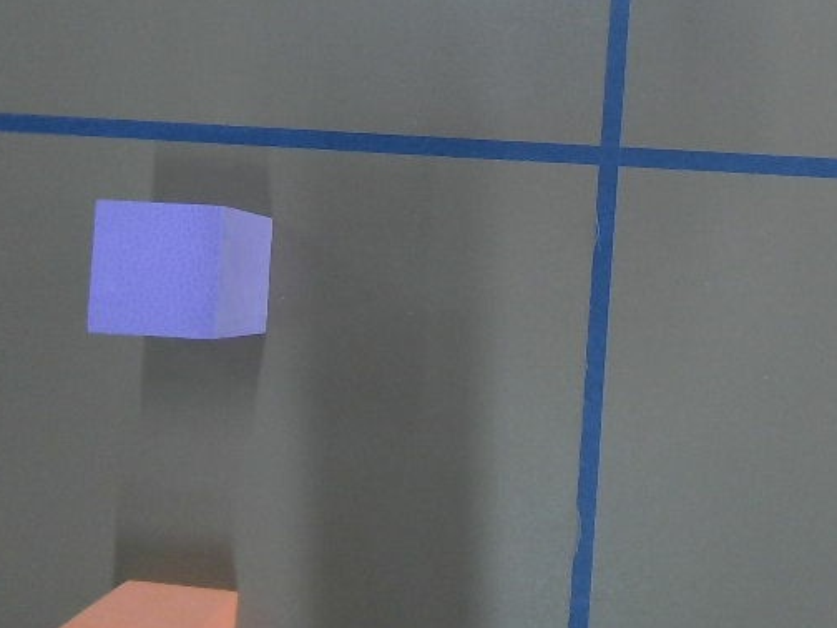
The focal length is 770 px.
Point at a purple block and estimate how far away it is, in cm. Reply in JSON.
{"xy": [178, 269], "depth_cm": 34.7}
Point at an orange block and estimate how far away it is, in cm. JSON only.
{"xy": [145, 618], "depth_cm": 36.5}
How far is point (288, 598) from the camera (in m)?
0.401
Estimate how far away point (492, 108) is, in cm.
40.2
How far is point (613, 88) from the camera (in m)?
0.399
